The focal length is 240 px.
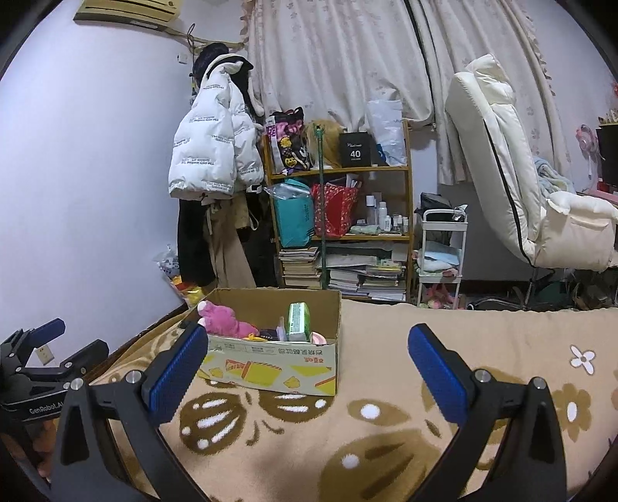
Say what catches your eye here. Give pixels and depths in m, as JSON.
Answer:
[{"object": "box", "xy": [278, 366], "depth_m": 0.302}, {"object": "tissue pack", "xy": [298, 322], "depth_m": 0.328}, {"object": "pink plush", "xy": [225, 322], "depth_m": 0.353}]

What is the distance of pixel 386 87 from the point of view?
92.4 centimetres

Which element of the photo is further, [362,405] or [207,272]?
[207,272]

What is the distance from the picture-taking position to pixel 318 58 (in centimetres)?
101.6

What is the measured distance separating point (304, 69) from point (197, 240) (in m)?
1.125

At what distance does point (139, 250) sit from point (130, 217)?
0.603ft

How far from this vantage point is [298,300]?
0.422 meters

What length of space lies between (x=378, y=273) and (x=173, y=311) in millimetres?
1208

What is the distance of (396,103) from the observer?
0.899 m

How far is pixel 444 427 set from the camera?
0.220 metres

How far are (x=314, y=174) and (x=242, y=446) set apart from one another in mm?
1078

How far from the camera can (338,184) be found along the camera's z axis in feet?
3.548

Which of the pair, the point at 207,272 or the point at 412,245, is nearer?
the point at 412,245

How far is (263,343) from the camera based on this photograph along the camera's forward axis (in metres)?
0.288

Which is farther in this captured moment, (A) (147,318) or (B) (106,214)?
(A) (147,318)

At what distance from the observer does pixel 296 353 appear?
0.287 meters

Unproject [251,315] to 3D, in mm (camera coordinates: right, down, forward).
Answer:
(-111, 115, 449)

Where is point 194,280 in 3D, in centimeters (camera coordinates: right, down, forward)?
(-59.3, 12.5, 114.5)
